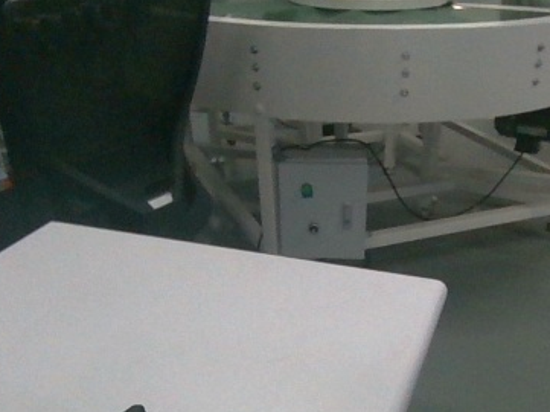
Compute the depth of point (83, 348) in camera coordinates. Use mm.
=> Around 564 millimetres.
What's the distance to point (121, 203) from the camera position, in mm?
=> That's 1305 millimetres.
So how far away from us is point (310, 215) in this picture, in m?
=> Looks like 1.831 metres.
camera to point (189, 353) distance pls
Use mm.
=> 542 millimetres from the camera.
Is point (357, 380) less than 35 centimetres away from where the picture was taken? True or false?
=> false
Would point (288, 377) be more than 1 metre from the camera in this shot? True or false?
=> false
